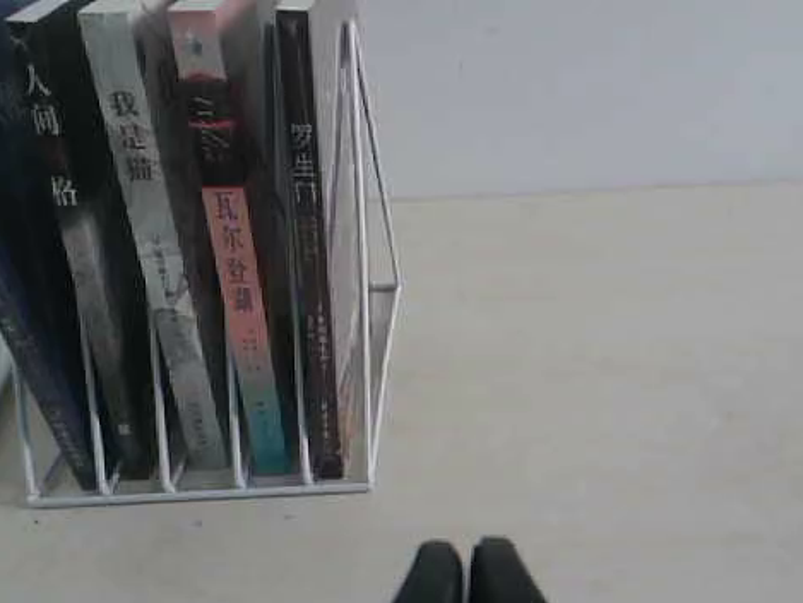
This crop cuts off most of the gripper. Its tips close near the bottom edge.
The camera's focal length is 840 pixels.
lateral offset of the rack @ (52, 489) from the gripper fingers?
Roughly 7.8 inches to the left for the rack.
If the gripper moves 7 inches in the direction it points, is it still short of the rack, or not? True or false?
True
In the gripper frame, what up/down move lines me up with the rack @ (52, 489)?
Move the gripper 4.8 inches down.
